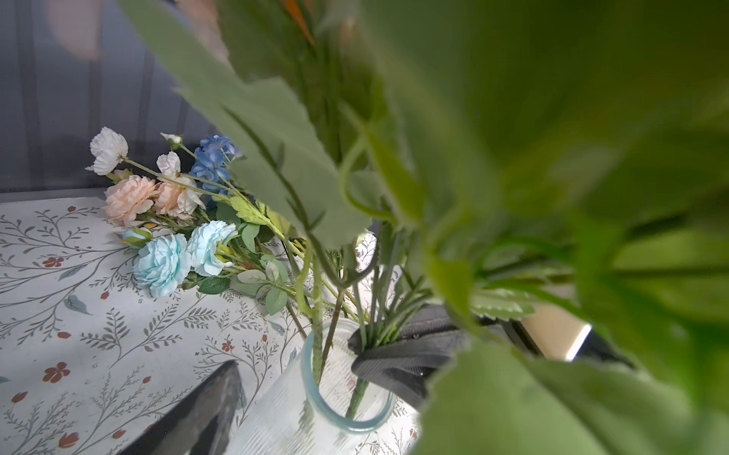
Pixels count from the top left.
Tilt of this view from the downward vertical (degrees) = 63
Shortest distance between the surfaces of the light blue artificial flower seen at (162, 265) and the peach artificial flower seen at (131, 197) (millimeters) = 59
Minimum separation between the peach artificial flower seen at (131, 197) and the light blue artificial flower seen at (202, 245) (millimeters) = 84
